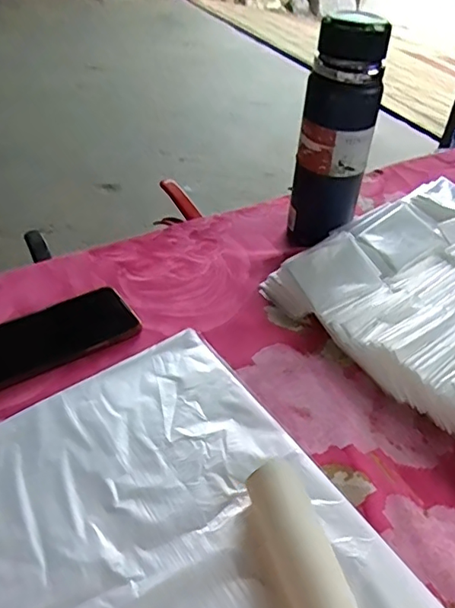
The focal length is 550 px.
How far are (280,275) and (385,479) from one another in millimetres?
235

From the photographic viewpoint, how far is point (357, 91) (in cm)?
53.8

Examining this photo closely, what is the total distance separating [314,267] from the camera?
0.556m

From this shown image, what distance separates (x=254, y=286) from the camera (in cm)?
59.6

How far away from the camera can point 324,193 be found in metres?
0.620

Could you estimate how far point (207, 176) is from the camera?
65.27 inches

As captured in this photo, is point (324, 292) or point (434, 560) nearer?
point (434, 560)

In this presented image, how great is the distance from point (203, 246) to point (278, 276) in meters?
0.117

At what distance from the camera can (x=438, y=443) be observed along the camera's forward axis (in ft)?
1.475

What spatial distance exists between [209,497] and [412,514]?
15.5 centimetres

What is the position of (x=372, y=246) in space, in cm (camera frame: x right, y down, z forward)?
(15.6, -6.1, 59.0)

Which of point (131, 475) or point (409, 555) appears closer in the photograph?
point (409, 555)

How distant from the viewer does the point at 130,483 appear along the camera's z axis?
1.351ft

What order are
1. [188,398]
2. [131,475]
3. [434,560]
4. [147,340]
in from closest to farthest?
[434,560] < [131,475] < [188,398] < [147,340]

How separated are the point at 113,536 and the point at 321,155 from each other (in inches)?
16.32

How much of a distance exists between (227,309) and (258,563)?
27.5cm

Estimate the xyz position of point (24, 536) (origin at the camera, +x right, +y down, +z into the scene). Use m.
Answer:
(-0.140, 0.161, 0.376)

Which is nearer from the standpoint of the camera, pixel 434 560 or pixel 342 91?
pixel 434 560

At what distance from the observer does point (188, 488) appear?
407 millimetres

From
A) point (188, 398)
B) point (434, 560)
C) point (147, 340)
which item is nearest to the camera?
point (434, 560)

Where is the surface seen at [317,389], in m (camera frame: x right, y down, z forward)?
(0.082, 0.078, 0.491)

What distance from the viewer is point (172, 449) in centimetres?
43.3

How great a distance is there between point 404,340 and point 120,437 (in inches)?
10.15
